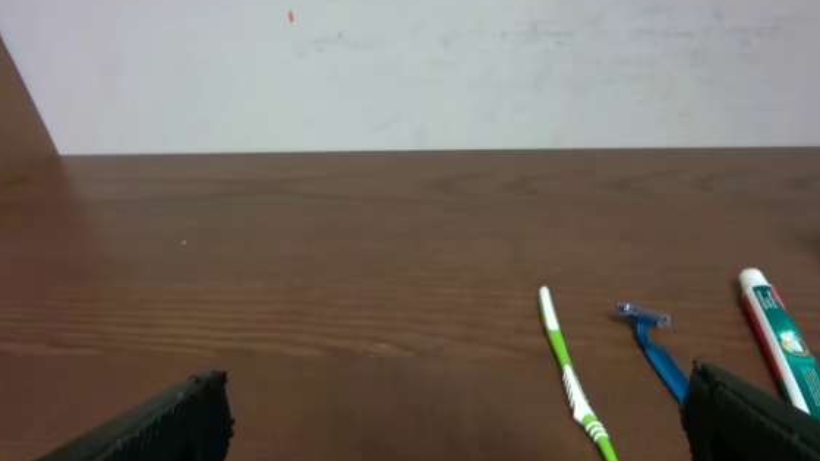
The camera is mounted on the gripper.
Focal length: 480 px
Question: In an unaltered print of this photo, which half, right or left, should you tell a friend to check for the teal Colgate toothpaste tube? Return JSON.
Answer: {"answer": "right"}

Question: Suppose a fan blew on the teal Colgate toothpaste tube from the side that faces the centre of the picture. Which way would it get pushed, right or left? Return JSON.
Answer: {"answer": "right"}

